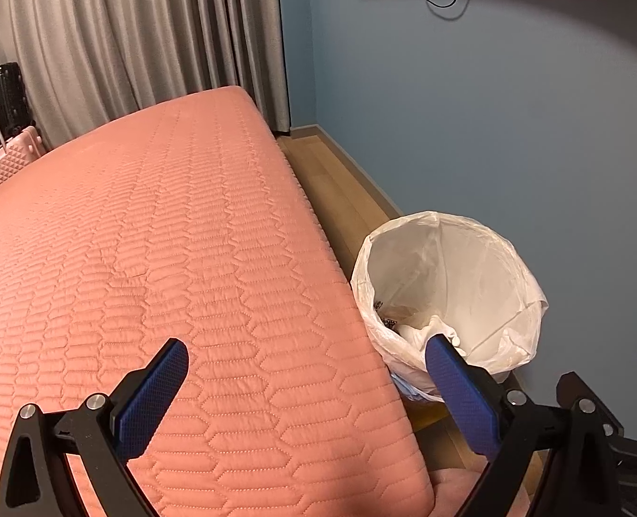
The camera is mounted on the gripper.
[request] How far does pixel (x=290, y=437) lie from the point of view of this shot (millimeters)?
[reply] 216 millimeters.
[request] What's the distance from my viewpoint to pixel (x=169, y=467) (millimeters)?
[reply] 186 millimeters.
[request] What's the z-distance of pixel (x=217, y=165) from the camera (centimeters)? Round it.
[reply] 53 centimeters.
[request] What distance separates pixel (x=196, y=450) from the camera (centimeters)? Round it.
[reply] 20 centimeters.
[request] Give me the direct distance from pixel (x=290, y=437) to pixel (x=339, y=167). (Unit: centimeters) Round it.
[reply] 138 centimeters.
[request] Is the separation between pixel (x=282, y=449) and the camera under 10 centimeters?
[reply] Nope.
